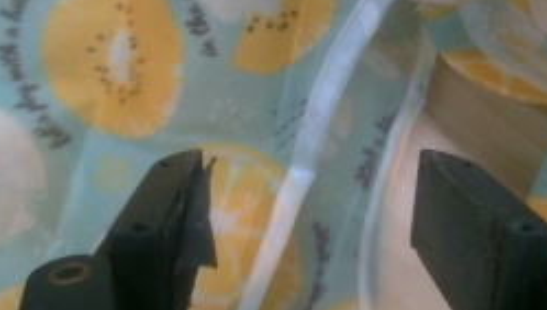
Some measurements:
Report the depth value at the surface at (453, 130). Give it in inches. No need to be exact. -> Close to 6in.
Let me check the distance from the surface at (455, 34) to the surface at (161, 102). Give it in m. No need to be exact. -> Around 0.11m.
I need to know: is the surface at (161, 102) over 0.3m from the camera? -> nope
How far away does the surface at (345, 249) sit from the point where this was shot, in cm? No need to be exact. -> It's about 16cm away.
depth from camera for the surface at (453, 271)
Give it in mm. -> That's 85mm.
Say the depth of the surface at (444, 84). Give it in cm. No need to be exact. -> I'd estimate 17cm.
